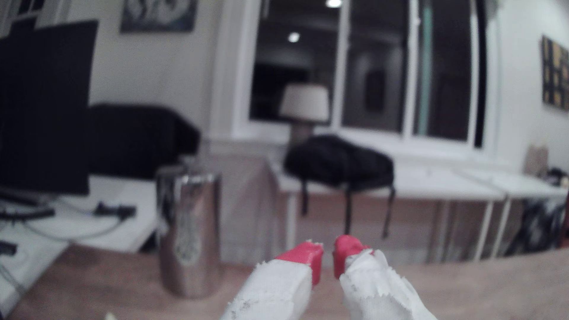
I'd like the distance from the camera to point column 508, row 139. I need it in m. 1.75 meters
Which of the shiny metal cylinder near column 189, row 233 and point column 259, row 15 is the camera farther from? point column 259, row 15
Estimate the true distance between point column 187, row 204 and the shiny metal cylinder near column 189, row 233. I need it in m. 0.04 meters
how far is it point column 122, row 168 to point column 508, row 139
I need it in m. 1.88 meters
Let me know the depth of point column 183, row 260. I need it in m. 0.44 meters
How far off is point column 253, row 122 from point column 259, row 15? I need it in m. 0.50 meters
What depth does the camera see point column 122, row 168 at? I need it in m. 0.91 meters
